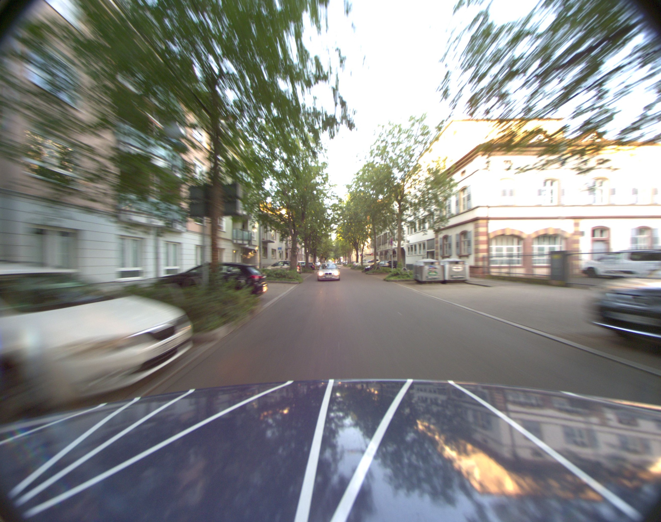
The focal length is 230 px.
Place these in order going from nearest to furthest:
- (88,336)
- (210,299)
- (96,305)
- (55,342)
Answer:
(55,342) < (88,336) < (96,305) < (210,299)

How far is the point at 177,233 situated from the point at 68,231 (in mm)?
5434

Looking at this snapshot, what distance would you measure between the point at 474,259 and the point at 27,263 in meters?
22.6

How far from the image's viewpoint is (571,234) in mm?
17024

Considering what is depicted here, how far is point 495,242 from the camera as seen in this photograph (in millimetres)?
17407

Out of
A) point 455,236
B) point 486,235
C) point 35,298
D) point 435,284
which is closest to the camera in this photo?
point 35,298

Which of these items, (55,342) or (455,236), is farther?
(455,236)

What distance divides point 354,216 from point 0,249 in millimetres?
26315

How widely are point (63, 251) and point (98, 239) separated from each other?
44.0 inches

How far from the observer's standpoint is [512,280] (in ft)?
46.5

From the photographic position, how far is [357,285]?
15382mm

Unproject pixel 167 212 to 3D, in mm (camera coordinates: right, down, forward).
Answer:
(-6557, -2019, 9241)

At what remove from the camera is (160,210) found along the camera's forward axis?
8.89 m

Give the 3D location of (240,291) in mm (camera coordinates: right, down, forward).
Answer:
(-2966, 900, 7511)

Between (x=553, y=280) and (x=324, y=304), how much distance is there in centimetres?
1169

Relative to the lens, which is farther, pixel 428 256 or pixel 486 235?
pixel 428 256

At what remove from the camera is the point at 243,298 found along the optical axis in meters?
6.82

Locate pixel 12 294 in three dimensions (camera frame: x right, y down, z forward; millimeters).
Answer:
(-3876, 378, 2820)

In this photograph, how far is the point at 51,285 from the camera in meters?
3.43

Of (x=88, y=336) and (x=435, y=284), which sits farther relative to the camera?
(x=435, y=284)

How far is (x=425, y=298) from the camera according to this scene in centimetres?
1015

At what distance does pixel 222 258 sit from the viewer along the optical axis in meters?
19.6

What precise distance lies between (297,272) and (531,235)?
1764cm
